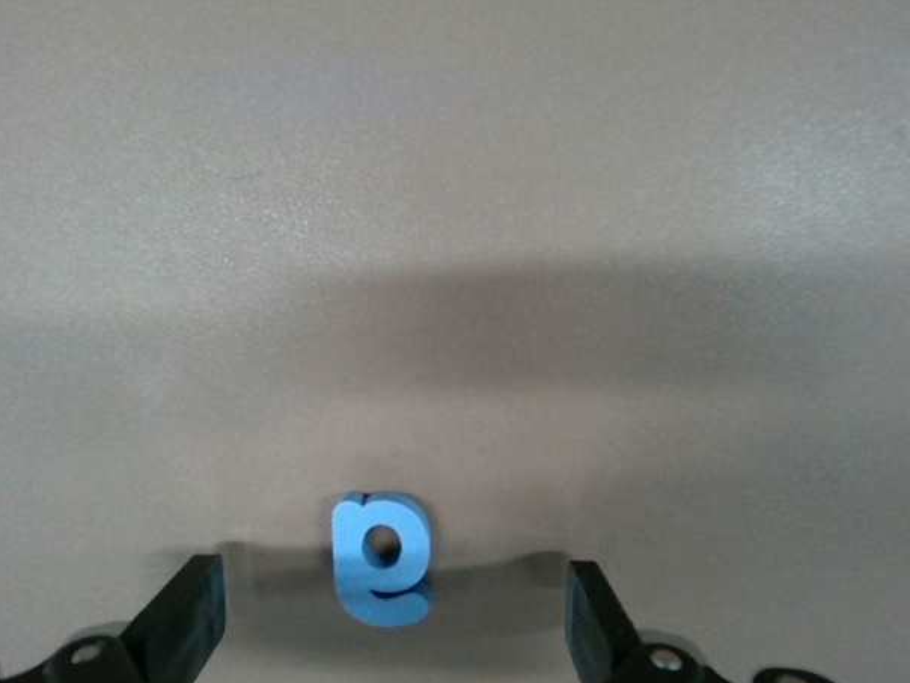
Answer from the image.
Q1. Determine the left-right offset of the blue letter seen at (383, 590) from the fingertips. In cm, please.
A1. left: 0.2 cm

